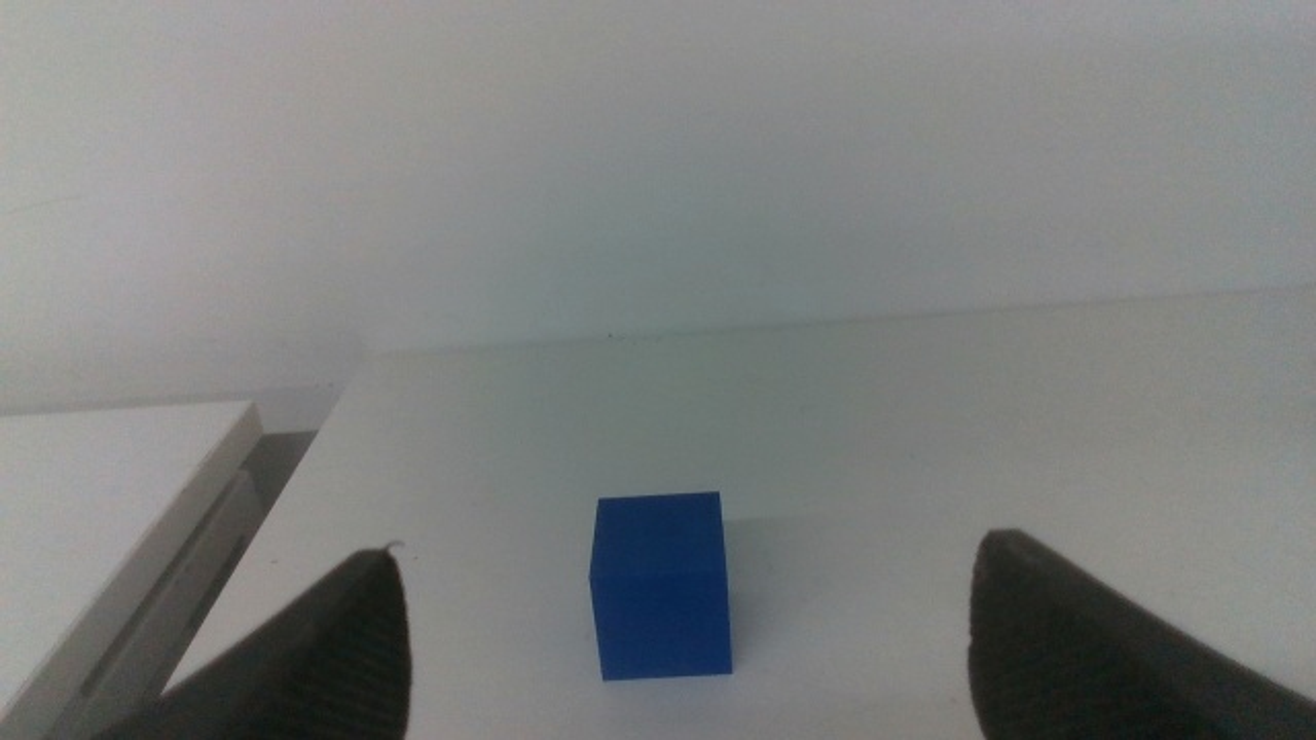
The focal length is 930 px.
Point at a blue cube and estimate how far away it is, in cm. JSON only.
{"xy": [663, 586], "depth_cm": 33.7}
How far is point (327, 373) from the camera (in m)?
0.65
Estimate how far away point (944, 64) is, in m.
0.56
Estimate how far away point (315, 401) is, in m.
0.66
